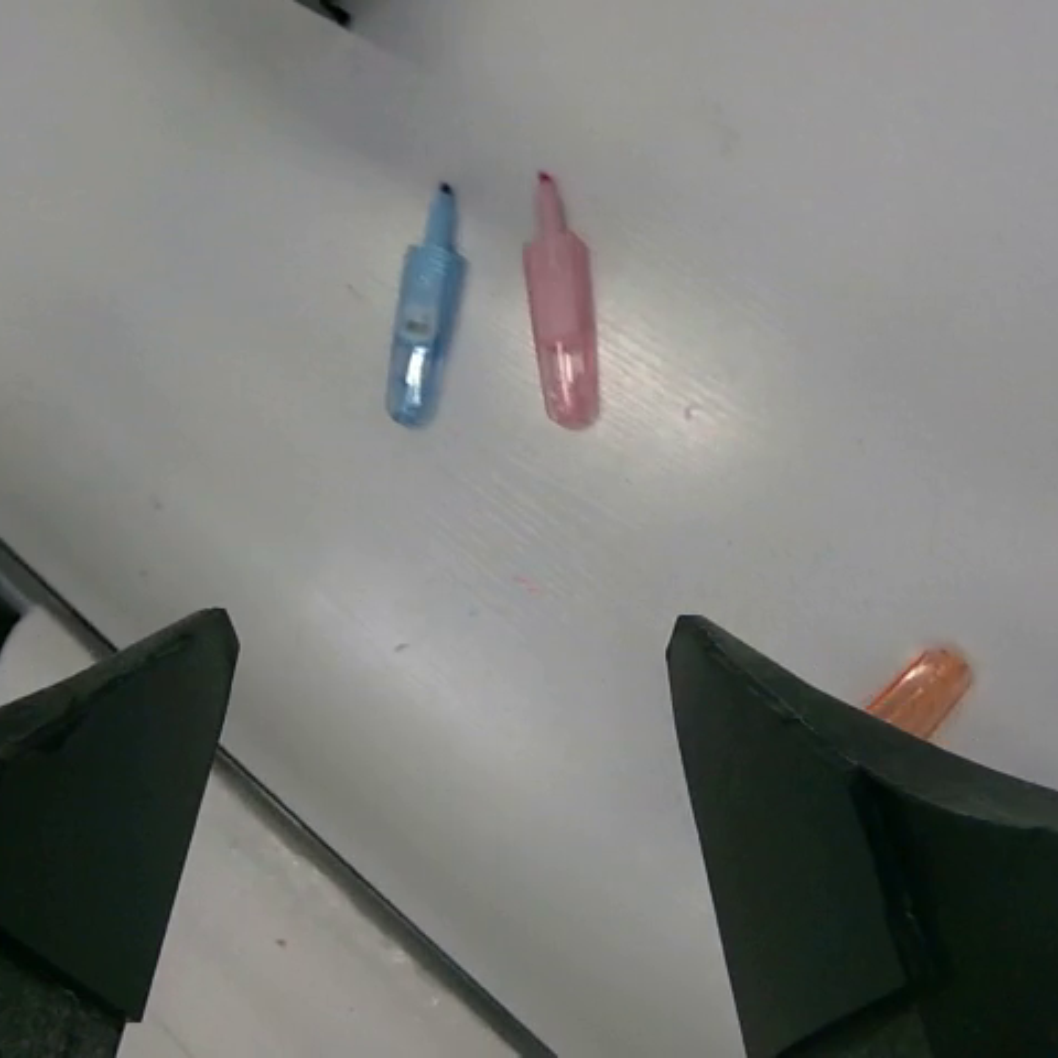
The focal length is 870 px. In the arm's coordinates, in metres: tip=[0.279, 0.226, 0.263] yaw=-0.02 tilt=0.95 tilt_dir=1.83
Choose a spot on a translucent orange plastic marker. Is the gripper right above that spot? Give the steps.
Translucent orange plastic marker: pixel (924, 695)
Going straight down, the gripper lands at: (669, 581)
Gap right in the image: about 0.099 m
Gap up in the image: about -0.042 m
Image right, in the arm's axes = (cos(yaw), sin(yaw)) = (cos(-0.02), sin(-0.02)) = (1.000, -0.020)
Image up, in the arm's axes = (-sin(yaw), cos(yaw)) = (0.020, 1.000)
Move = gap right * image right + gap up * image up = 0.099 * (1.000, -0.020) + (-0.042) * (0.020, 1.000) = (0.098, -0.044) m
Goal = tip + move = (0.279, 0.226) + (0.098, -0.044) = (0.377, 0.182) m
Distance to move = sqrt(0.098^2 + (-0.044)^2) = 0.107 m
Lined up (within 0.02 m)? 0.107 >= 0.02, so no
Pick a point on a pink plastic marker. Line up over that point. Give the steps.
Pink plastic marker: pixel (556, 258)
Going straight down, the gripper lands at: (669, 581)
Gap right in the image: about -0.047 m
Gap up in the image: about 0.142 m
Image right, in the arm's axes = (cos(yaw), sin(yaw)) = (cos(-0.02), sin(-0.02)) = (1.000, -0.020)
Image up, in the arm's axes = (-sin(yaw), cos(yaw)) = (0.020, 1.000)
Move = gap right * image right + gap up * image up = -0.047 * (1.000, -0.020) + 0.142 * (0.020, 1.000) = (-0.044, 0.143) m
Goal = tip + move = (0.279, 0.226) + (-0.044, 0.143) = (0.235, 0.369) m
Distance to move = sqrt((-0.044)^2 + 0.143^2) = 0.150 m
Already lined up (within 0.02 m)? 0.150 >= 0.02, so no
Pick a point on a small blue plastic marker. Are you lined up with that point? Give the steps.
Small blue plastic marker: pixel (433, 270)
Going straight down, the gripper lands at: (669, 581)
Gap right in the image: about -0.105 m
Gap up in the image: about 0.142 m
Image right, in the arm's axes = (cos(yaw), sin(yaw)) = (cos(-0.02), sin(-0.02)) = (1.000, -0.020)
Image up, in the arm's axes = (-sin(yaw), cos(yaw)) = (0.020, 1.000)
Move = gap right * image right + gap up * image up = -0.105 * (1.000, -0.020) + 0.142 * (0.020, 1.000) = (-0.102, 0.144) m
Goal = tip + move = (0.279, 0.226) + (-0.102, 0.144) = (0.177, 0.370) m
Distance to move = sqrt((-0.102)^2 + 0.144^2) = 0.176 m
Lined up (within 0.02 m)? 0.176 >= 0.02, so no
